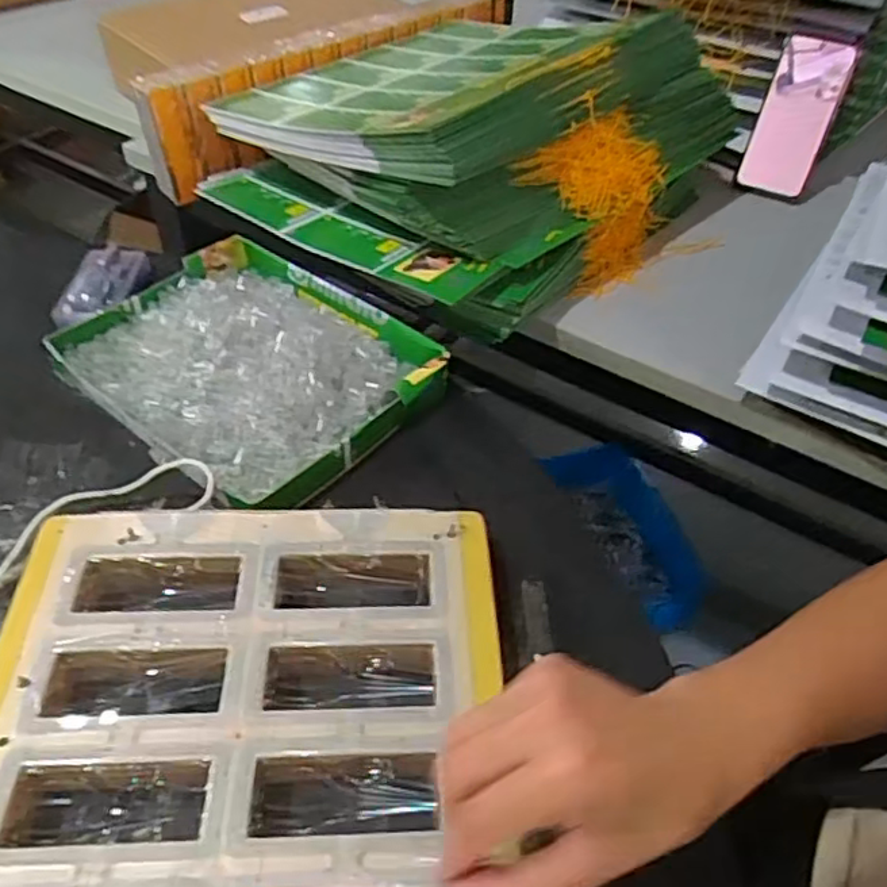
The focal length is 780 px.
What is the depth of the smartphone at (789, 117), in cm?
85.3
